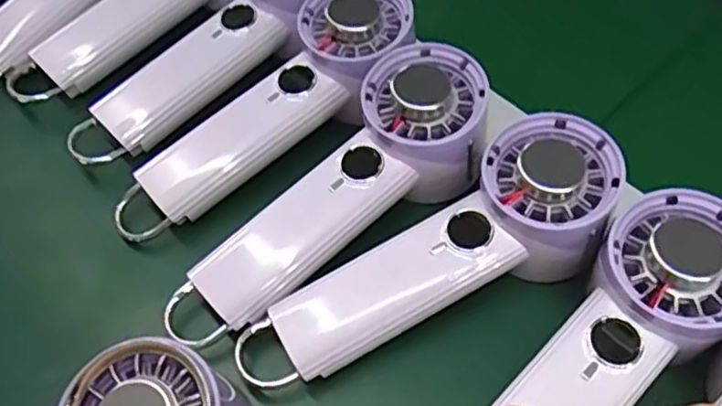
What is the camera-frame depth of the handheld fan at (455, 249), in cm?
31.9
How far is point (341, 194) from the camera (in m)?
0.317
